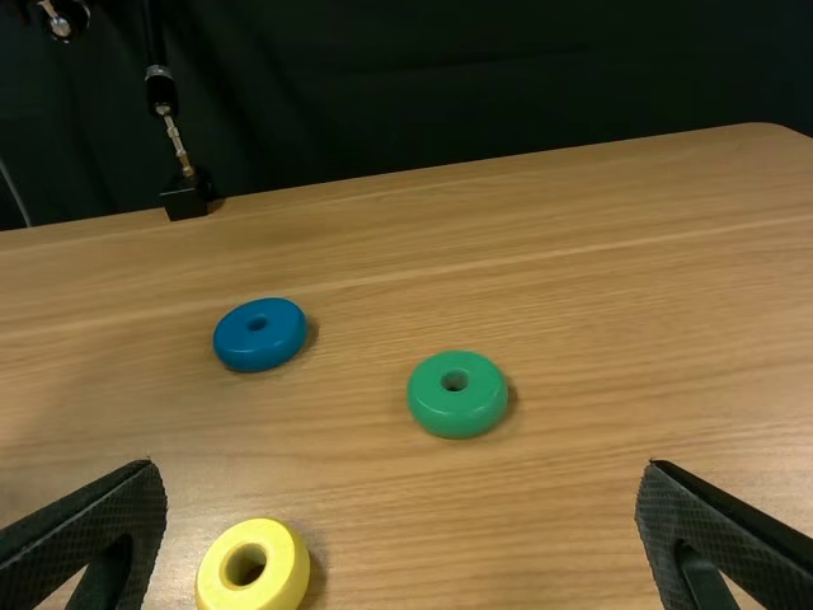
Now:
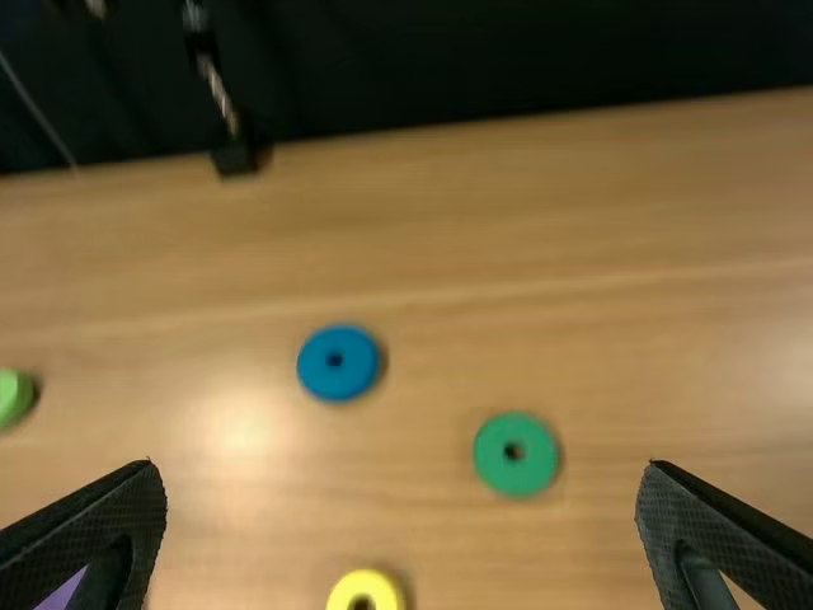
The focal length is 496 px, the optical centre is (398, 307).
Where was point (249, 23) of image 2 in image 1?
[213, 98]
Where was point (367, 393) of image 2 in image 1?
[291, 361]
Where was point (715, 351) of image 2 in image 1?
[669, 295]
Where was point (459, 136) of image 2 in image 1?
[402, 175]
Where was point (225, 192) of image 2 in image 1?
[171, 225]
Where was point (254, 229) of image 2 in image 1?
[195, 249]
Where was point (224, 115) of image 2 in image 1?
[178, 155]
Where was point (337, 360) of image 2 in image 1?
[259, 325]
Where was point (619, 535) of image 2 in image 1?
[588, 466]
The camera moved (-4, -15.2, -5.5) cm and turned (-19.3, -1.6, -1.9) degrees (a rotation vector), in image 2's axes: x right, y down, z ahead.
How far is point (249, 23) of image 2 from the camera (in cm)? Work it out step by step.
In image 1: (213, 98)
Lens distortion: small
Corrected for the turn = (213, 98) rotated by (19.3, 1.6, 1.9) degrees = (198, -146)
Parallax in y = -146 - 23 = -169 px
Pixels from centre = -146 - 307 = -453 px
Depth = (focal length · move down - pixels from centre · move ahead) / parallax = (496 · (-15.2) - (-453) · (-5.5)) / (-169) = (-7539.2 - 2491.5) / (-169) = -10030.7 / (-169) = 59.4 cm
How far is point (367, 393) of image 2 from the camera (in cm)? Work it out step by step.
In image 1: (291, 361)
Lens distortion: small
Corrected for the turn = (291, 361) rotated by (19.3, 1.6, 1.9) degrees = (304, 188)
Parallax in y = 188 - 393 = -205 px
Pixels from centre = 188 - 307 = -119 px
Depth = (focal length · move down - pixels from centre · move ahead) / parallax = (496 · (-15.2) - (-119) · (-5.5)) / (-205) = (-7539.2 - 654.5) / (-205) = -8193.7 / (-205) = 40.0 cm
